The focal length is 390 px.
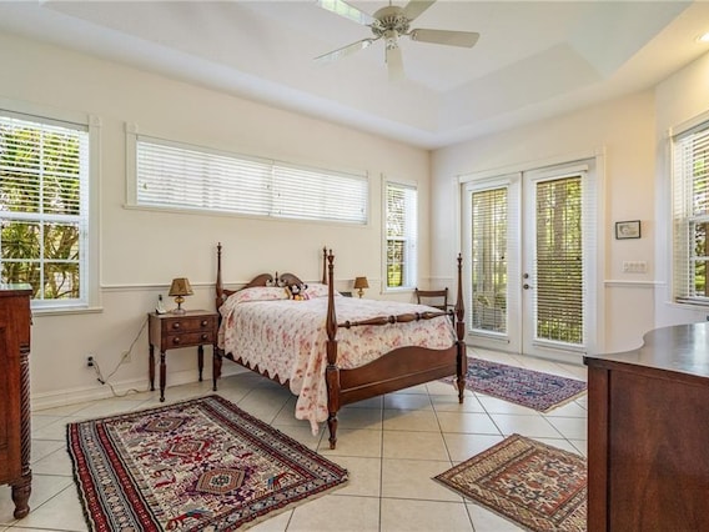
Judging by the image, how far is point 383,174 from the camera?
18.4ft

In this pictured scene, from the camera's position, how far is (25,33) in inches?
118

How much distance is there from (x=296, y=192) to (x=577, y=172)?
129 inches

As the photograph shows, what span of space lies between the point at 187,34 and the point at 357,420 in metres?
3.46

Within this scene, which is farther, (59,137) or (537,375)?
(537,375)

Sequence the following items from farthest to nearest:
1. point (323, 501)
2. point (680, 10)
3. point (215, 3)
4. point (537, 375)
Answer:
point (537, 375) → point (215, 3) → point (680, 10) → point (323, 501)

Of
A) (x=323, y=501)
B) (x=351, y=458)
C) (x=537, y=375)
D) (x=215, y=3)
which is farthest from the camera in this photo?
(x=537, y=375)

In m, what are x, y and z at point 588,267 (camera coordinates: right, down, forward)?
(2.65, 0.02, 4.59)

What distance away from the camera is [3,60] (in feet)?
9.79

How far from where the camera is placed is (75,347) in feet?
10.7

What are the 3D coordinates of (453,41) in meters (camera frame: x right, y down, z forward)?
(0.72, -1.64, 2.92)

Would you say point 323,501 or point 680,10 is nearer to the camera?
point 323,501

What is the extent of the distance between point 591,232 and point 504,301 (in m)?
1.34

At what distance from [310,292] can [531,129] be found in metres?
3.46

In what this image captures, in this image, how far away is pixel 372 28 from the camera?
287 cm

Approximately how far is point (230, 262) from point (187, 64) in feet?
6.25

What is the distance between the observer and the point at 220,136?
4103 mm

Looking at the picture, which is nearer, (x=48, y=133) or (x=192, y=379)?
(x=48, y=133)

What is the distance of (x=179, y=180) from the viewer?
152 inches

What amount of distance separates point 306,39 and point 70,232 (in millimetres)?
2887

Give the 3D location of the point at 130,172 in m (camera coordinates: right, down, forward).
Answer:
(-2.07, -0.86, 3.55)

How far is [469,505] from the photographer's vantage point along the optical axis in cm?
196

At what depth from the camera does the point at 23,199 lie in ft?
10.1
